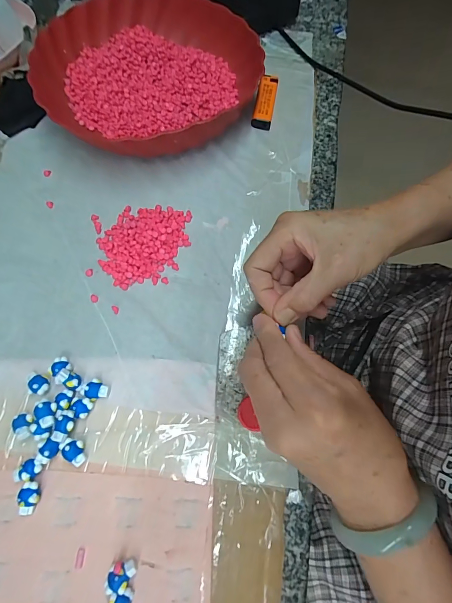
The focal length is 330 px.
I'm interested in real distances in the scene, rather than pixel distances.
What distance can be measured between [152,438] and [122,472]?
3.2 centimetres

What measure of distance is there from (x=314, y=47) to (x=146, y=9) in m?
0.234

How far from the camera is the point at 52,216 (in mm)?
345

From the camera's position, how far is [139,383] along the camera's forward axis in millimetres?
282

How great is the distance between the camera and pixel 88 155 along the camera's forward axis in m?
0.369

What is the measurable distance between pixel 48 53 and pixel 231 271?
331 millimetres

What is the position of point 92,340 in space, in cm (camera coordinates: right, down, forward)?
(-11.8, 3.4, 29.6)

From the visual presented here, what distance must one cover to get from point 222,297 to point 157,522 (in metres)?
0.186

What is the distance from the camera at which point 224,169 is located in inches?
14.34

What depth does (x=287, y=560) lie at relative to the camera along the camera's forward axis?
0.815 ft

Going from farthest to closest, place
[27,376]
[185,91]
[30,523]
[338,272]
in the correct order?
[185,91], [27,376], [30,523], [338,272]

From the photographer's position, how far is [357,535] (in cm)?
19.7

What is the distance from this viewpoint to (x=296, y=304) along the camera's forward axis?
227mm

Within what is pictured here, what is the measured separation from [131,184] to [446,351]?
0.327 m

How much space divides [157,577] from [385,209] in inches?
12.03

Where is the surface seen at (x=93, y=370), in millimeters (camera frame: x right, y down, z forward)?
(-112, 59, 286)

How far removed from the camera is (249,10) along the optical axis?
45.9 centimetres

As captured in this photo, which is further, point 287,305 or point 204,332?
point 204,332

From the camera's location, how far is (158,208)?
340 mm

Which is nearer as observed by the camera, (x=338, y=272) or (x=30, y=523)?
(x=338, y=272)

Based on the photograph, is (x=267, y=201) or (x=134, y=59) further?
(x=134, y=59)

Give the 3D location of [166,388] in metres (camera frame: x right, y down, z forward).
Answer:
(-0.050, 0.073, 0.281)

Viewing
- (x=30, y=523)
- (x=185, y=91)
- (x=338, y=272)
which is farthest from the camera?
(x=185, y=91)
